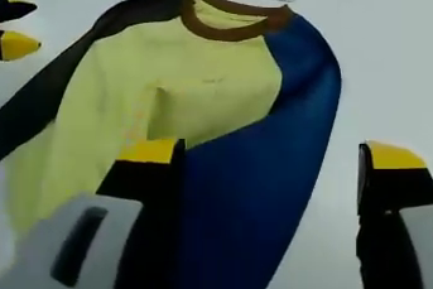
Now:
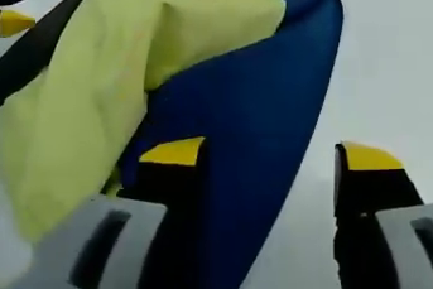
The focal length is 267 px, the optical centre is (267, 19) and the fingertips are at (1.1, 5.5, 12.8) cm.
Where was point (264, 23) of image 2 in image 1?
[260, 99]
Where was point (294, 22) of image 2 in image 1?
[292, 96]
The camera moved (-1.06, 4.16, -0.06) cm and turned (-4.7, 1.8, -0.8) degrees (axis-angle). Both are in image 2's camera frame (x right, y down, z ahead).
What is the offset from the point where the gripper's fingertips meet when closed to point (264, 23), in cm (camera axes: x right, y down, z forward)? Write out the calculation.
Match in image 1: (260, 99)
Lens distortion: small
Without the rotation = (260, 99) rotated by (4.7, -1.8, 0.8) degrees = (251, 76)
Shift in y = 76 - 23 = 53 px
Pixels from centre = 76 - 19 = 57 px
Depth = (focal length * move down - pixels from centre * move ahead) / shift = (267 * 4.16 - 57 * (-0.06)) / 53 = (1110.72 - (-3.42)) / 53 = 1114.14 / 53 = 21.0 cm
Right of the camera = (x - centre x) * depth / focal length = (264 - 267) * 21.0 / 267 = -0.2 cm
Down from the camera = (y - centre y) * depth / focal length = (23 - 19) * 21.0 / 267 = 0.3 cm
From the fingertips = (right, down, depth) - fingertips = (-0.2, 0.3, 21.0) - (1.1, 5.5, 12.8) = (-1.3, -5.2, 8.2) cm
Between the fingers? no
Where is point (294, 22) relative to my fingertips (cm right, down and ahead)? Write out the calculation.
Match in image 1: (292, 96)
Lens distortion: small
Without the rotation = (292, 96) rotated by (4.7, -1.8, 0.8) degrees = (282, 73)
Shift in y = 73 - 22 = 51 px
Pixels from centre = 73 - 19 = 54 px
Depth = (focal length * move down - pixels from centre * move ahead) / shift = (267 * 4.16 - 54 * (-0.06)) / 51 = (1110.72 - (-3.24)) / 51 = 1113.96 / 51 = 21.8 cm
Right of the camera = (x - centre x) * depth / focal length = (294 - 267) * 21.8 / 267 = 2.2 cm
Down from the camera = (y - centre y) * depth / focal length = (22 - 19) * 21.8 / 267 = 0.2 cm
From the fingertips = (right, down, depth) - fingertips = (2.2, 0.2, 21.8) - (1.1, 5.5, 12.8) = (1.1, -5.3, 9.0) cm
Between the fingers? no
